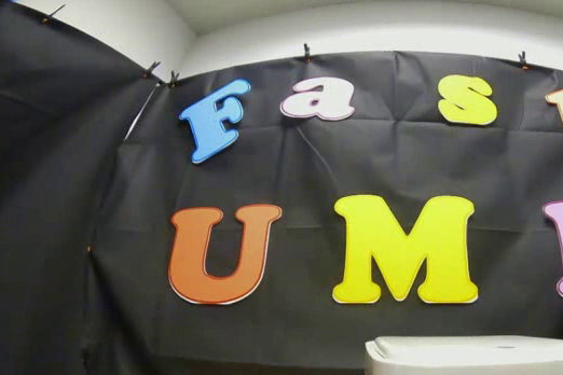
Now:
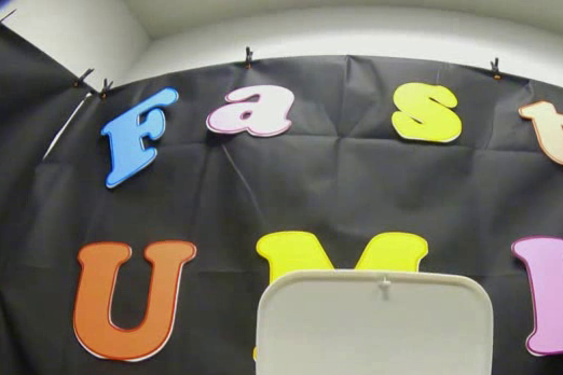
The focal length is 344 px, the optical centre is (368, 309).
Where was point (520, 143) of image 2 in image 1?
[548, 125]
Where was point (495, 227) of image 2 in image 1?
[529, 193]
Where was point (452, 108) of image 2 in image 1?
[488, 96]
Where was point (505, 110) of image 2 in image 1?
[533, 96]
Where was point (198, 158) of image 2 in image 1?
[276, 138]
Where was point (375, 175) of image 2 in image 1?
[428, 151]
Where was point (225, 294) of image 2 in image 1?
[309, 245]
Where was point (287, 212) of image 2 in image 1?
[358, 180]
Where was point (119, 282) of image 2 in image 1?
[212, 239]
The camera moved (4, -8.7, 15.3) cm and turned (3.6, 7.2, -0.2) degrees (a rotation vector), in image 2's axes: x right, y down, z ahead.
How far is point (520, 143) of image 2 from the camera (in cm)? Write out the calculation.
Same point in image 1: (548, 125)
Lens distortion: too large to triangulate
Depth by eye ≈ 75.5 cm
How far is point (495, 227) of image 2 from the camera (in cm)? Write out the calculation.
Same point in image 1: (529, 193)
Lens distortion: too large to triangulate
Depth by eye ≈ 72.7 cm
